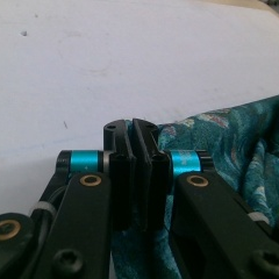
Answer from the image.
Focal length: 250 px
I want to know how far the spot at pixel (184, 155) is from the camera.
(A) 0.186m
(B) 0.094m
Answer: (B) 0.094m
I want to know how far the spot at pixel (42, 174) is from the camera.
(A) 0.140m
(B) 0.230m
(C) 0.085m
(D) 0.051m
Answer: (A) 0.140m
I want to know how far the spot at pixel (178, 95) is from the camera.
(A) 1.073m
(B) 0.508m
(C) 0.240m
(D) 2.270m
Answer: (C) 0.240m
